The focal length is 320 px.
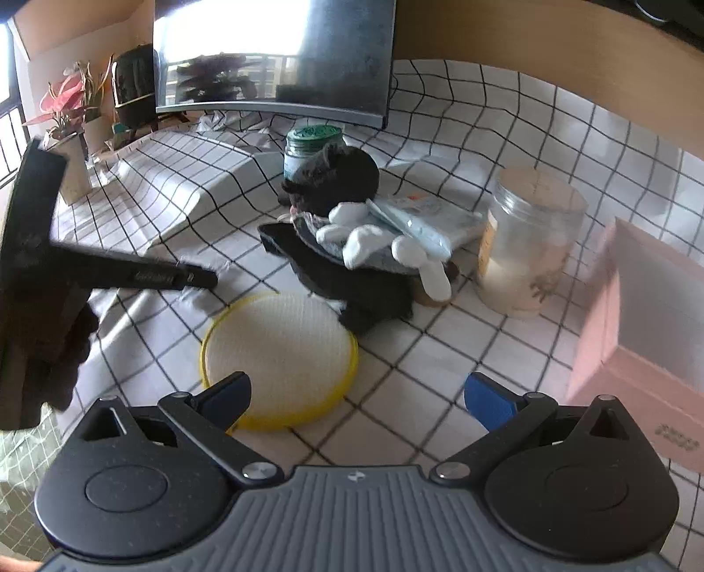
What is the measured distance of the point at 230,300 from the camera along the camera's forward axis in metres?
0.269

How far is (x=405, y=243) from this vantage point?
0.227 metres

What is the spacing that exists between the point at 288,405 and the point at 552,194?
0.226 metres

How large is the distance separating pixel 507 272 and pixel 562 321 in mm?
77

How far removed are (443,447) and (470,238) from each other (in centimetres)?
19.7

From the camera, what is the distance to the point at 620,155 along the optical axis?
9.86 inches

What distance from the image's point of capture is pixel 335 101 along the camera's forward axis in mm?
355

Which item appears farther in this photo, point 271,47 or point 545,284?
point 271,47

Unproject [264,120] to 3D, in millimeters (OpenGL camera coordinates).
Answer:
(-178, 344, -564)

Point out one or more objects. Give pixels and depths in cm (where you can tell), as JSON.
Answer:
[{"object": "clear jar", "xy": [528, 242]}, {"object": "green-lidded jar", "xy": [310, 148]}, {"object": "monitor", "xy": [273, 57], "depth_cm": 37.8}, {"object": "pink box", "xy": [638, 326]}, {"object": "black plush", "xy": [339, 181], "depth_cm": 27.9}]

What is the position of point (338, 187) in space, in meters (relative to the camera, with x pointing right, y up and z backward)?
(-0.014, 0.096, -0.281)

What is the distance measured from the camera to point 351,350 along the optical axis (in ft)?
0.695

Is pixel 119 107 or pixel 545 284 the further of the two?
pixel 119 107

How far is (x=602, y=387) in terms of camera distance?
0.516ft

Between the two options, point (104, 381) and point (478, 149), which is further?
point (478, 149)

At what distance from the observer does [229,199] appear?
1.222 feet

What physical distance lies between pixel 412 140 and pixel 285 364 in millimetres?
357

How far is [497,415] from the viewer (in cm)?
10.0
